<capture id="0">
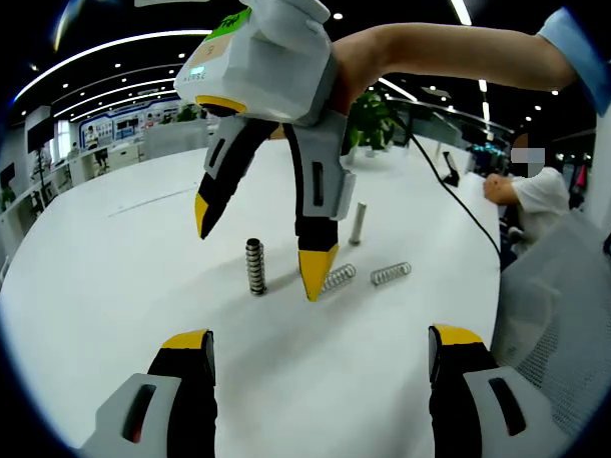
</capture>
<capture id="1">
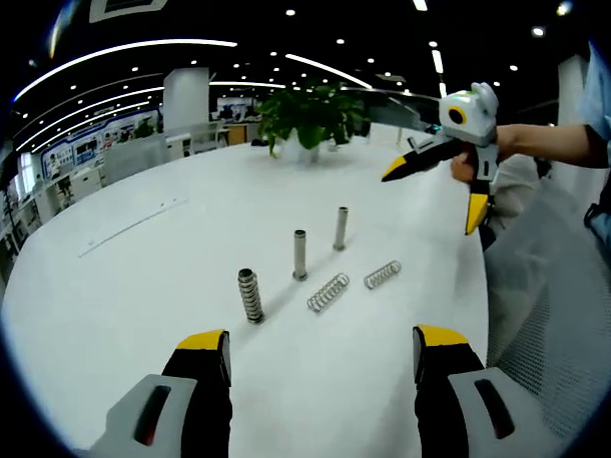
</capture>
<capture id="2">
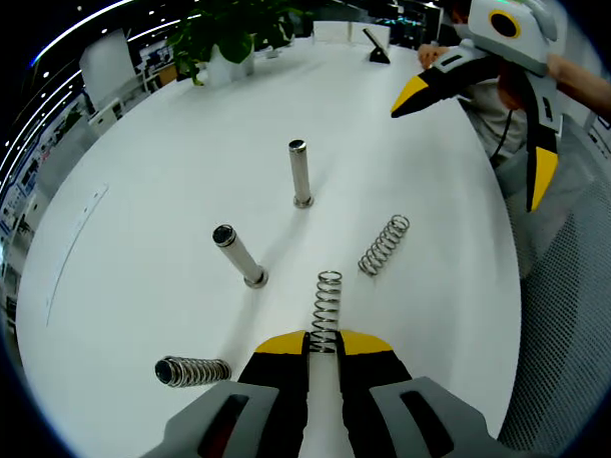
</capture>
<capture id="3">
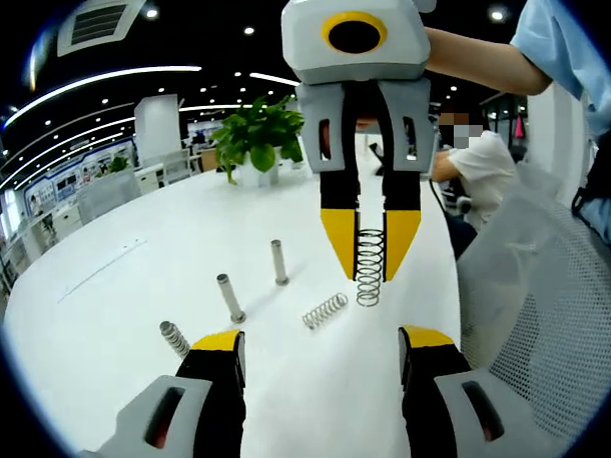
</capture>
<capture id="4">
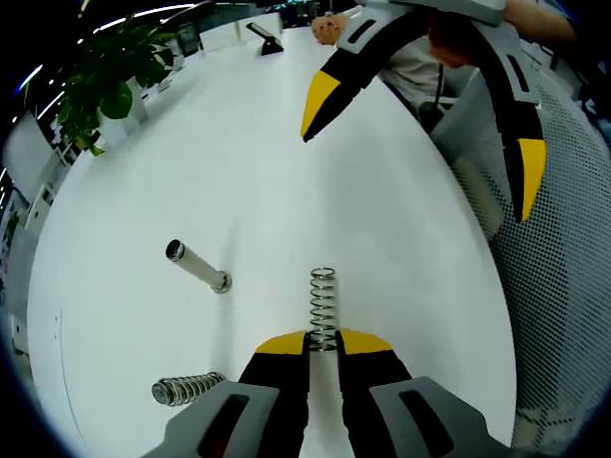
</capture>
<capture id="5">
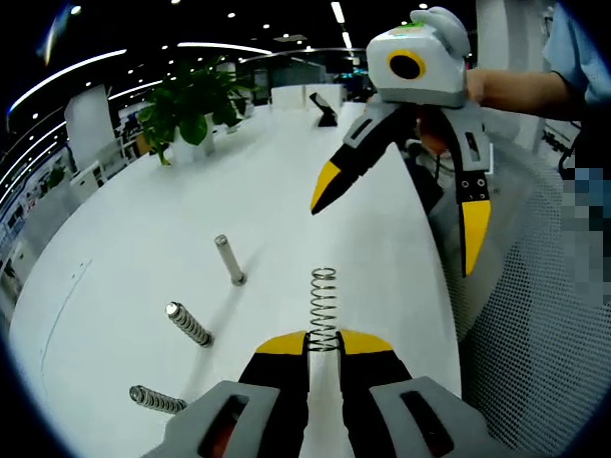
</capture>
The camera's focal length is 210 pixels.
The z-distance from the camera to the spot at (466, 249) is 11 cm.
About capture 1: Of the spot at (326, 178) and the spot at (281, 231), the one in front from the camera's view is the spot at (281, 231).
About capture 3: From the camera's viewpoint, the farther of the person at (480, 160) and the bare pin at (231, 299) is the person.
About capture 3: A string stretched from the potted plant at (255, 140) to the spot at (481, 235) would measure 59 cm.
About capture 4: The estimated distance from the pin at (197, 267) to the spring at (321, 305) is 8 cm.
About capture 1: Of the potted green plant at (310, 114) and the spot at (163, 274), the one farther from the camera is the potted green plant at (310, 114).
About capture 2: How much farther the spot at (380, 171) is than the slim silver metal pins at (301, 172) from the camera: 5 cm.
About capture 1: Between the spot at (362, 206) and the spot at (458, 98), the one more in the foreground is the spot at (458, 98).
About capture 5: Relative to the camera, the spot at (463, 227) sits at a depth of 11 cm.
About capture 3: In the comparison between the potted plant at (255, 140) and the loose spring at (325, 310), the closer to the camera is the loose spring.
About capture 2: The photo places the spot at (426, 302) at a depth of 13 cm.
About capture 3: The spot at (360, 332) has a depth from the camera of 19 cm.
